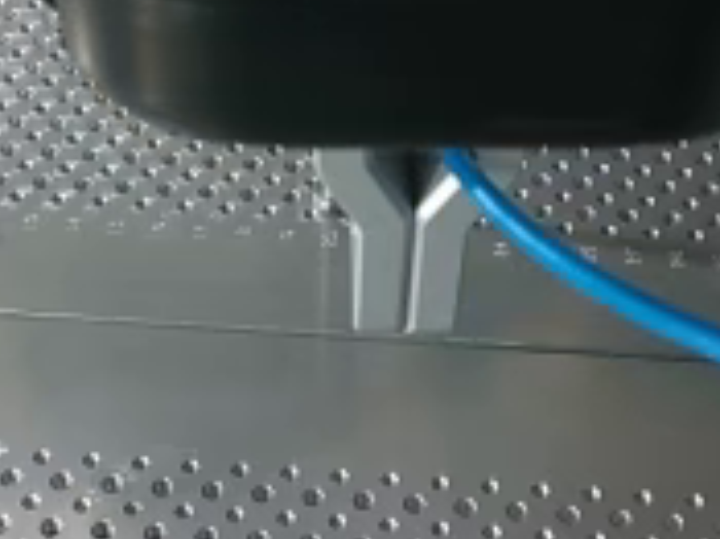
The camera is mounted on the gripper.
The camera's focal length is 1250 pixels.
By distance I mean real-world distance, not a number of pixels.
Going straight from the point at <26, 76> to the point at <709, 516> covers 392 mm.
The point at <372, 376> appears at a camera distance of 531 mm.
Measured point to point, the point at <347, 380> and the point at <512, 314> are 81 mm apart.
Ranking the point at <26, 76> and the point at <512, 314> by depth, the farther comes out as the point at <26, 76>.
